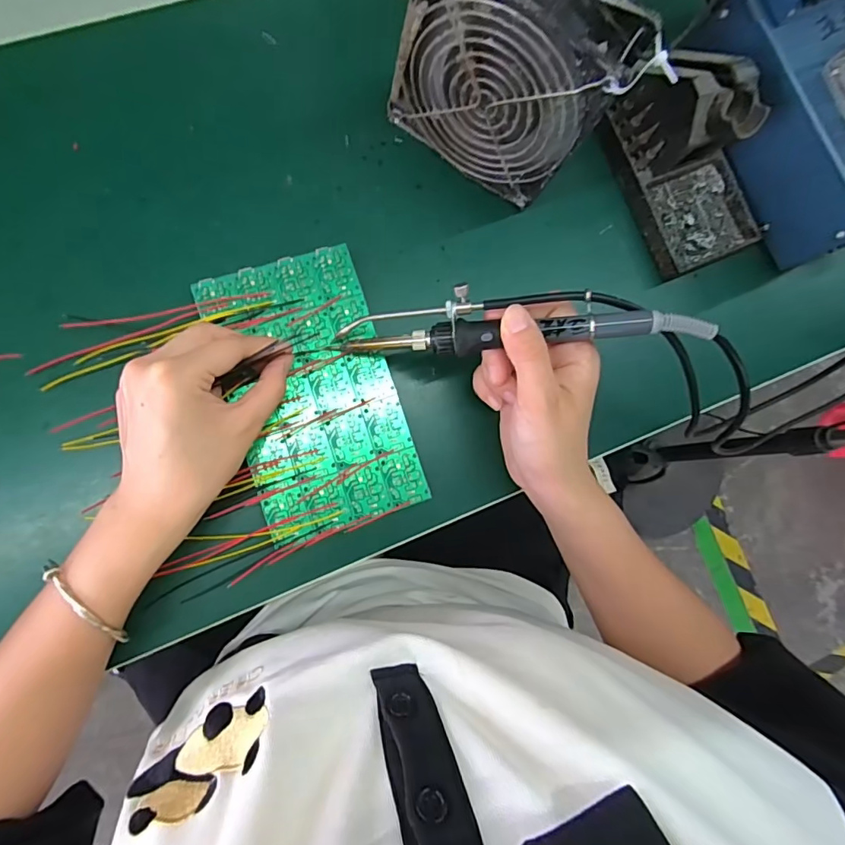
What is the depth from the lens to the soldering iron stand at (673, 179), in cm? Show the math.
Edges: (673, 50), (673, 279)
True size across the view ≈ 15.5 cm
Size in pixels = 279 - 50 = 229 px
Focal length ≈ 490 px
Distance from the camera = focal length * true size / size in pixels = 490 * 15.5 / 229 = 33.2 cm
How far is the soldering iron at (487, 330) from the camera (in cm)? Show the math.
Edges: (342, 328), (719, 328)
True size across the view ≈ 21.7 cm
Size in pixels = 719 - 342 = 377 px
Distance from the camera = focal length * true size / size in pixels = 490 * 21.7 / 377 = 28.2 cm
